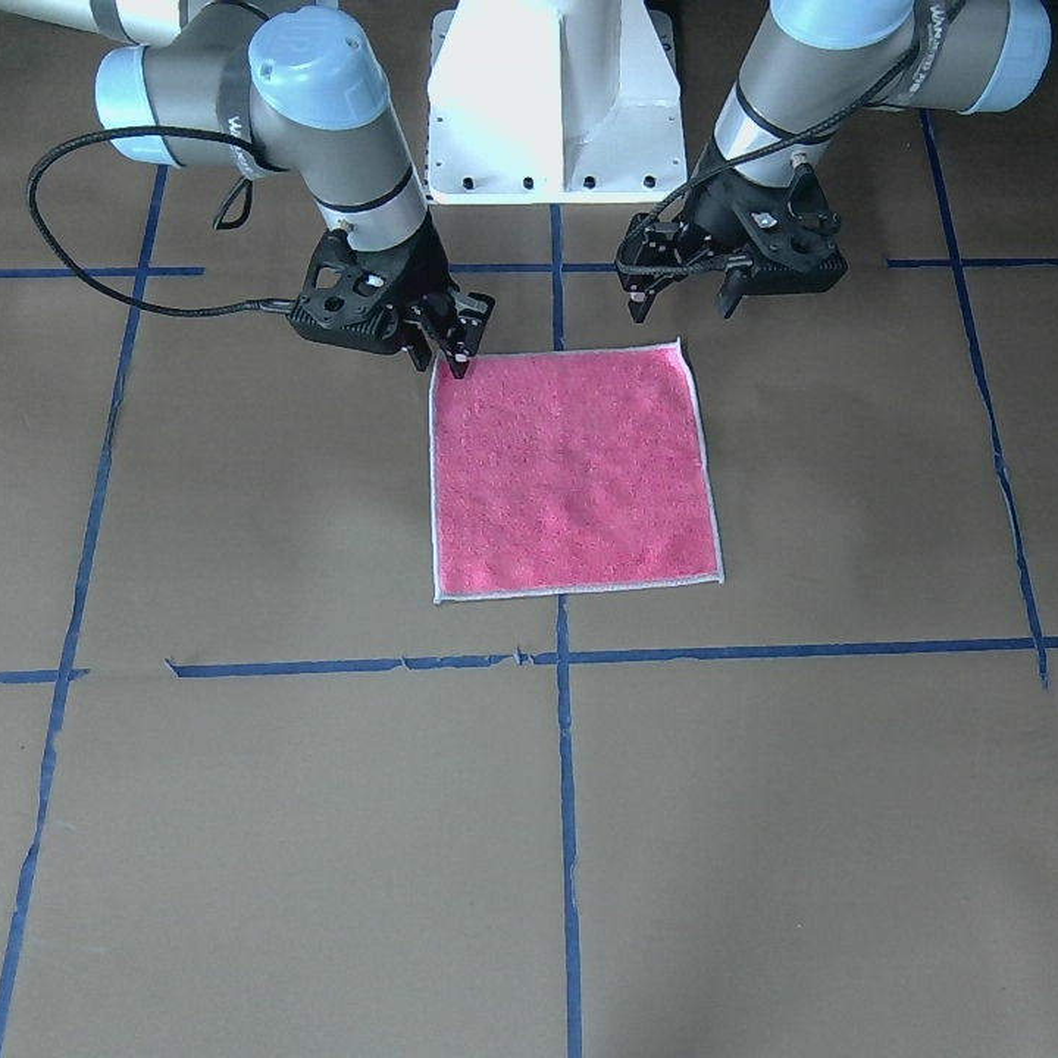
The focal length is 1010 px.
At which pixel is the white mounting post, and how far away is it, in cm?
(528, 100), 100.4 cm
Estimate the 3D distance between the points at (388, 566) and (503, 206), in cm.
40.2
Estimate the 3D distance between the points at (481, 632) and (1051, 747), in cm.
47.3
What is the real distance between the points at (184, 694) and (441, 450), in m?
0.292
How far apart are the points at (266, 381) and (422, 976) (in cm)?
53.2
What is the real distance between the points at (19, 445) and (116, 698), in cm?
25.9
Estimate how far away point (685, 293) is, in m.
0.991
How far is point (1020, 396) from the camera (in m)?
0.966
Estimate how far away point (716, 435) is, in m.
0.929
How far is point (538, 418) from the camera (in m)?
0.924
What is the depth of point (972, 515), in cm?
90.5
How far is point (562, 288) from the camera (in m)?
0.982
